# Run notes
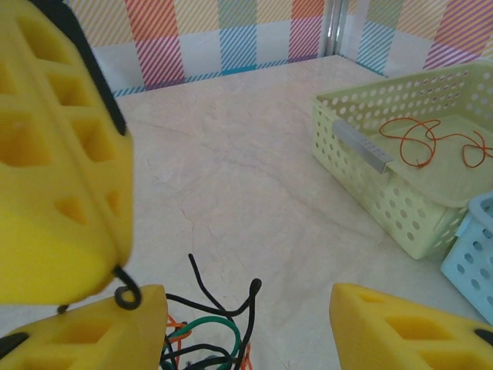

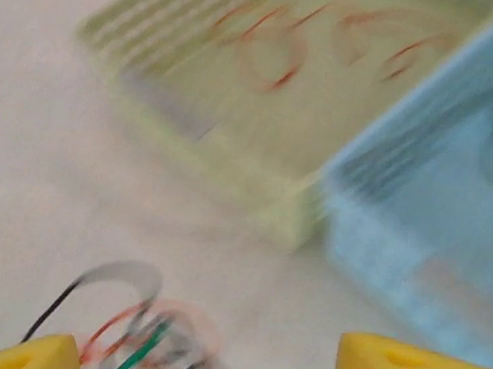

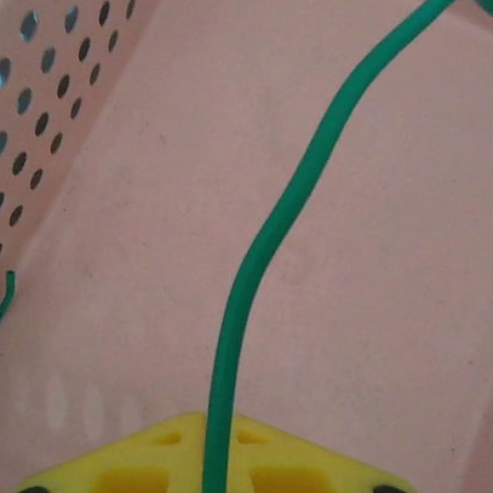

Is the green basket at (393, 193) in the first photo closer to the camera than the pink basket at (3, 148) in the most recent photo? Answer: Nope.
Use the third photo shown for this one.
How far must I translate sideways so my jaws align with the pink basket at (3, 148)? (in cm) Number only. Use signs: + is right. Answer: -6.1
